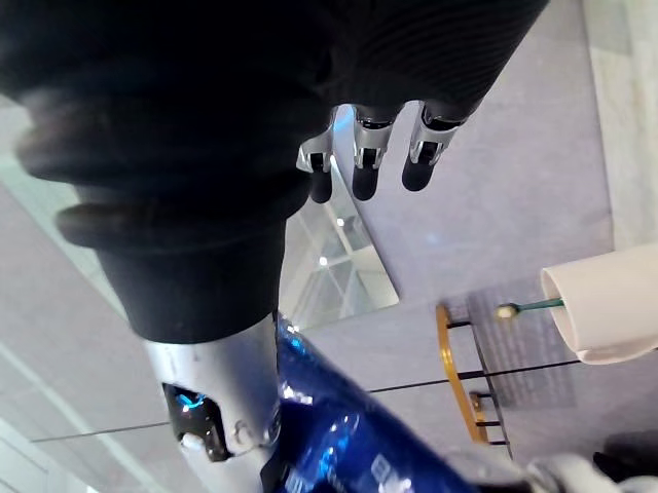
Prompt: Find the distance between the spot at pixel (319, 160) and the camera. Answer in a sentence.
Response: The estimated depth of the spot at pixel (319, 160) from the camera is 6.0 in.

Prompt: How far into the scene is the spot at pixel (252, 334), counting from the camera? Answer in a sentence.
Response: The spot at pixel (252, 334) is at a depth of 2.7 in.

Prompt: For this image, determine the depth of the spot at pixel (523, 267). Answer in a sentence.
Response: The depth of the spot at pixel (523, 267) is 18.2 in.

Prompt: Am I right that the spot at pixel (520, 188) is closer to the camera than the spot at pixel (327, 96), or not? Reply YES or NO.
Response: NO

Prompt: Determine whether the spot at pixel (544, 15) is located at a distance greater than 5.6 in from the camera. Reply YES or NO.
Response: YES

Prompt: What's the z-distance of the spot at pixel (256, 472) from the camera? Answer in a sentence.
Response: The distance from the camera to the spot at pixel (256, 472) comes out to 3.3 in.

